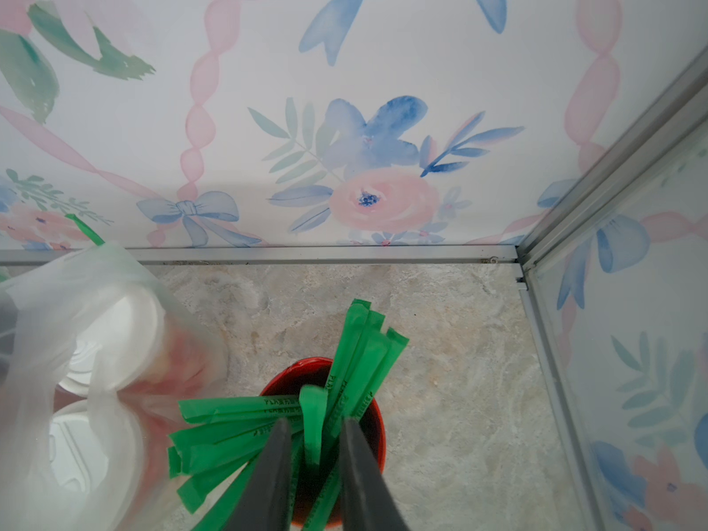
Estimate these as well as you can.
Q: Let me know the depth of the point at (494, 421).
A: The point at (494, 421) has a depth from the camera of 14.7 in.
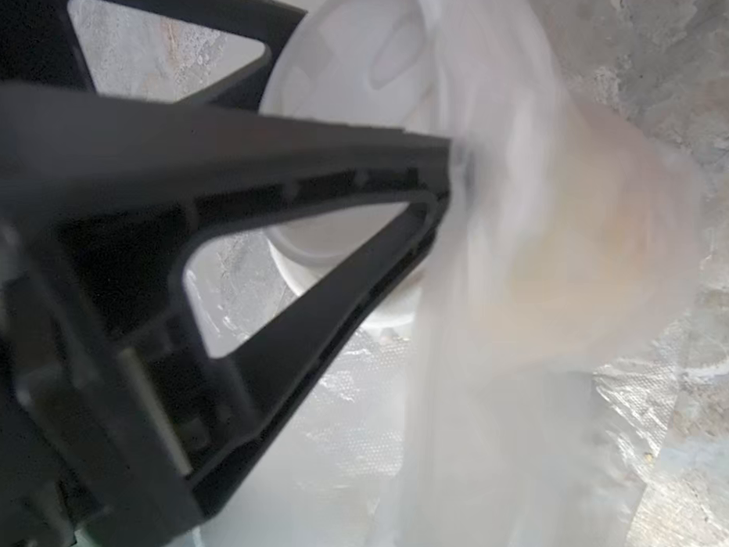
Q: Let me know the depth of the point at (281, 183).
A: The point at (281, 183) has a depth from the camera of 3.1 in.
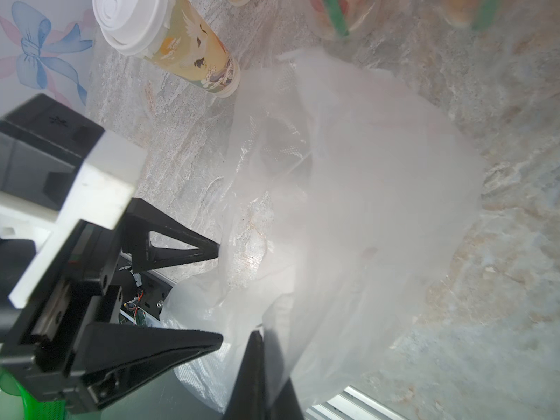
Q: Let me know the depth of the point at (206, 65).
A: The point at (206, 65) has a depth from the camera of 11.8 in.
